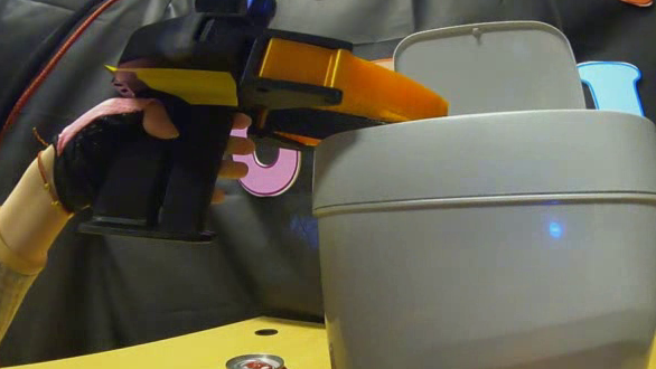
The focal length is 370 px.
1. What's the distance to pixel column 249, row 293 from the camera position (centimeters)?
89.4 cm.
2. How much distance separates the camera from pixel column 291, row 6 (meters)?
0.848 m.
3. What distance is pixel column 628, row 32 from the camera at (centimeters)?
53.8 cm.
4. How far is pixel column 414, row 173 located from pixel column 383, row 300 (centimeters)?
6.8 cm.
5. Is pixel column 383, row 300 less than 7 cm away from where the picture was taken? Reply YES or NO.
NO.
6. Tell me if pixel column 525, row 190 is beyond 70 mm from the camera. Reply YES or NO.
YES.
